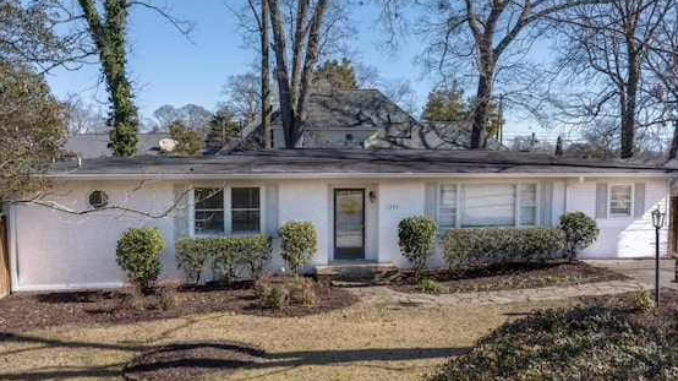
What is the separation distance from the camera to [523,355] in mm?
3874

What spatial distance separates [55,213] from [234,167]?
12.7 feet

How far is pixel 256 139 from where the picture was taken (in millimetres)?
27152

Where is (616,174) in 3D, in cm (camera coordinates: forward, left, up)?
(1195, -727, 42)

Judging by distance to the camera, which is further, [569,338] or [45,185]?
[45,185]

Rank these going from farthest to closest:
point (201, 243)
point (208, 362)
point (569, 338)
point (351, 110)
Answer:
point (351, 110) > point (201, 243) > point (208, 362) > point (569, 338)

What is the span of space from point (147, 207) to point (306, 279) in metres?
3.90

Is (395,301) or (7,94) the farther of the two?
(395,301)

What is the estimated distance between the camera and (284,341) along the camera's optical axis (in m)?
6.98

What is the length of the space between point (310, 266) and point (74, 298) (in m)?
5.00

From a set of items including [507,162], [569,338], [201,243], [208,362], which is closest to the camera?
[569,338]

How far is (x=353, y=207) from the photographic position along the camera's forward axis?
39.1ft

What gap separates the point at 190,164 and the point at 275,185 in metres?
2.10

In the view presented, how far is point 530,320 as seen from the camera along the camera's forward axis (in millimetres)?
4683

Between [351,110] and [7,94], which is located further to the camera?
[351,110]

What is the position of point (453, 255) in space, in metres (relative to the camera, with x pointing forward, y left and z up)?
(11.12, -2.77, -1.57)

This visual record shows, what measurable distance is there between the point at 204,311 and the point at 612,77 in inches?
819

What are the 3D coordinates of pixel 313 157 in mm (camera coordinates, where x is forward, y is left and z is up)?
(12907, 691, 918)

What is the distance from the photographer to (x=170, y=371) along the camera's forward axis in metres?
5.82

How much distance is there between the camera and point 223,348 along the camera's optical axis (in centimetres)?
660

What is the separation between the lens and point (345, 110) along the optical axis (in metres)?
26.8

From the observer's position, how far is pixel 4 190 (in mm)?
7764

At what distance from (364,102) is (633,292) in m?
20.7
